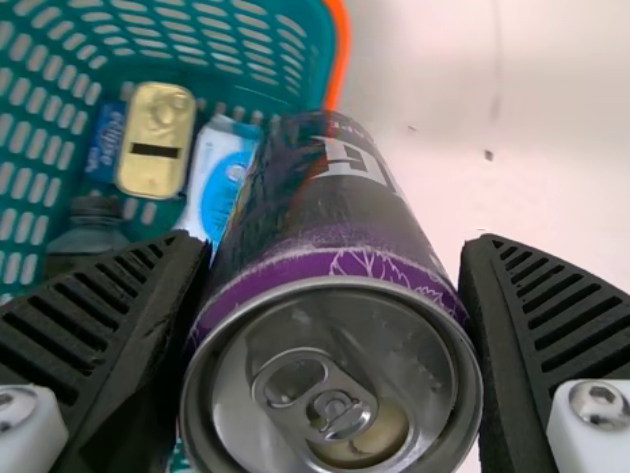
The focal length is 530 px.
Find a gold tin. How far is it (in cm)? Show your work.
Position in the image: (161, 110)
Endpoints: (146, 197), (166, 84)
Apparent span = √((166 - 146)² + (197 - 84)²) = 115 px
Physical span ≈ 10.0 cm
Depth = focal length · physical span / apparent span = 530 · 10.0 / 115 = 46.1 cm
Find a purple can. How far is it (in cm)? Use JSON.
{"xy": [333, 397], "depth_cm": 9.3}
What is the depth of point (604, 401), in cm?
6.9
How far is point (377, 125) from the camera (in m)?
0.376
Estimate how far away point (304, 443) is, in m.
0.095
